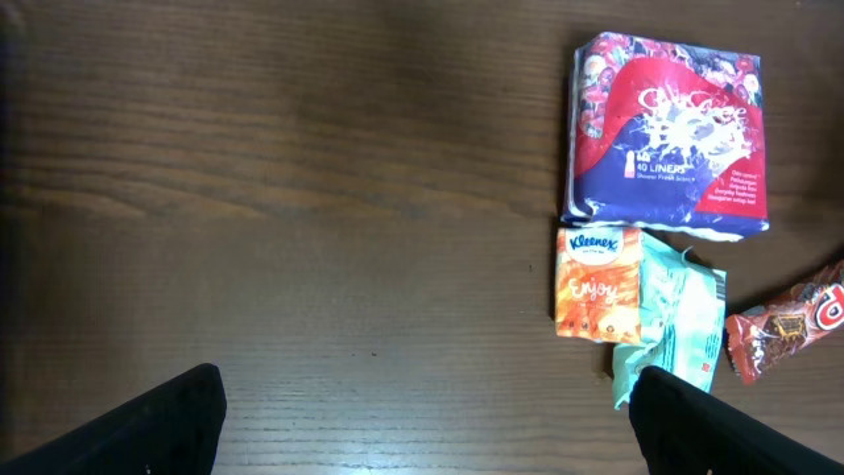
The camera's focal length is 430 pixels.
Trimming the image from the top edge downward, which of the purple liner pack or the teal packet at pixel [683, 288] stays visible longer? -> The teal packet.
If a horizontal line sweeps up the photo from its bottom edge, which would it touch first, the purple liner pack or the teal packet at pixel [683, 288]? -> The teal packet.
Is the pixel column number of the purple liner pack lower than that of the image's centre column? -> No.
